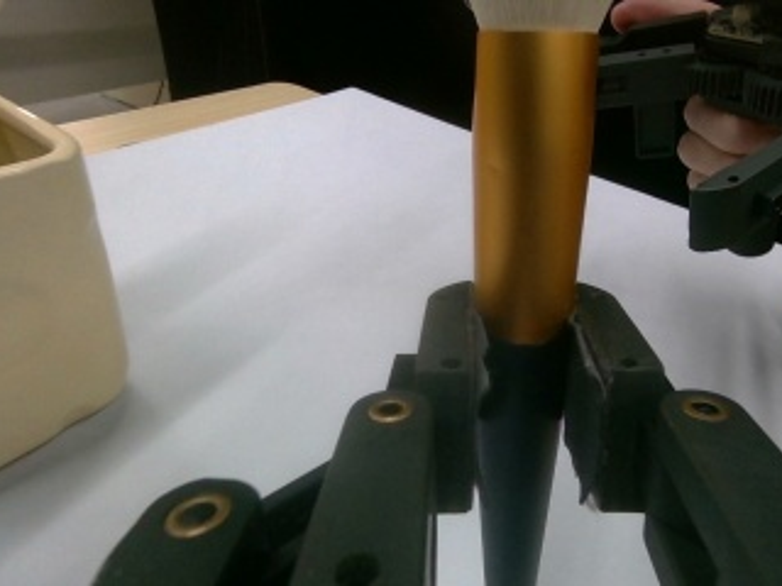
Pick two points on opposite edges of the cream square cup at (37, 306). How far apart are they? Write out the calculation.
True size ≈ 11.2 cm
Edge pixels: (37, 120), (37, 445)
Apparent size = 445 - 120 = 325 px
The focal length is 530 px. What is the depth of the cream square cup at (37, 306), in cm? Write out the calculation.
Distance from the camera = focal length × true size / apparent size = 530 × 11.2 / 325 = 18.3 cm
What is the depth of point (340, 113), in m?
0.53
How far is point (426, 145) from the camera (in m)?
0.51
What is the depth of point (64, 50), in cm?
131.8
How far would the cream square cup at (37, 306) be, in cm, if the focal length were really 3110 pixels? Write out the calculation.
Distance from the camera = focal length × true size / apparent size = 3110 × 11.2 / 325 = 107.2 cm
